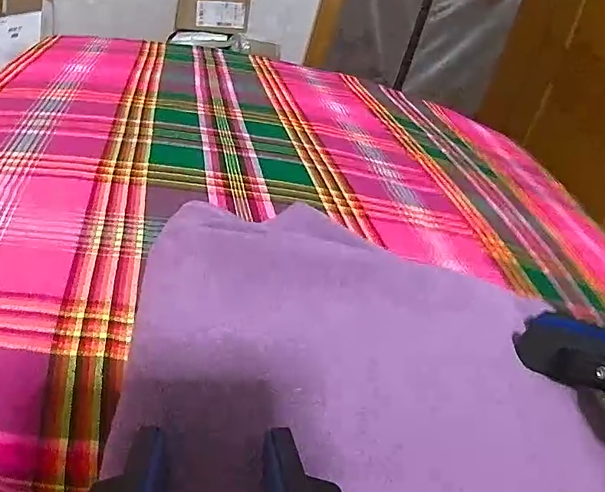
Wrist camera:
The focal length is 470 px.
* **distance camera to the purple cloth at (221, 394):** 13 cm.
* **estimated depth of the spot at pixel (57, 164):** 26 cm.
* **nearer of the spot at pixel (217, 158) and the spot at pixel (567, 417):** The spot at pixel (567, 417).
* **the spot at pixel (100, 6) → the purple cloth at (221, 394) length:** 140 cm.
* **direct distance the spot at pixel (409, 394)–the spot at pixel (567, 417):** 8 cm.
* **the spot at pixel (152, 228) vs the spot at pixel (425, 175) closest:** The spot at pixel (152, 228).
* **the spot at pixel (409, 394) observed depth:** 15 cm.
